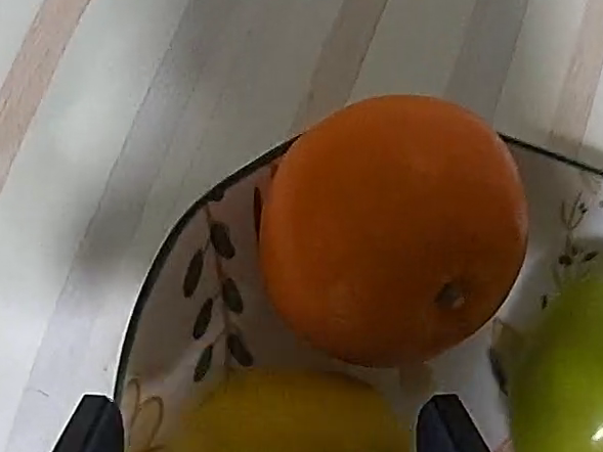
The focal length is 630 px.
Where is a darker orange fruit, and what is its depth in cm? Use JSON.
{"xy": [395, 218], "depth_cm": 11.6}
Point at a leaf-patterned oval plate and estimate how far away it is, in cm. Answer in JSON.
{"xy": [202, 320], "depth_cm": 15.7}
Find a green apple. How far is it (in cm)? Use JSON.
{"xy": [600, 379], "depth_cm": 13.5}
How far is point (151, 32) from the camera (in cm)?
17.1
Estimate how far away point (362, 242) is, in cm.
11.8
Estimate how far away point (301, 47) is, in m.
0.18
